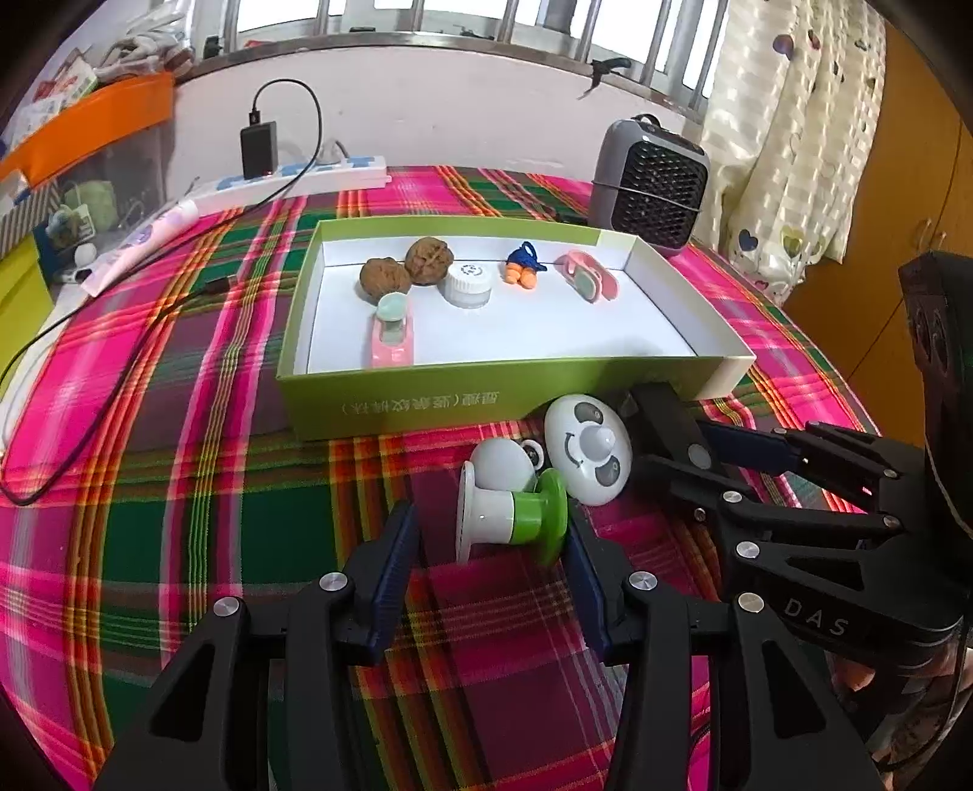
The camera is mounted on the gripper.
Q: If the camera were pointing due south, would the white cap at (467, 284) be west or east of the grey heater?
A: east
Q: Shifting my gaze from the white cap at (467, 284) to the grey heater in this shot, do my eyes move left or right?
A: right
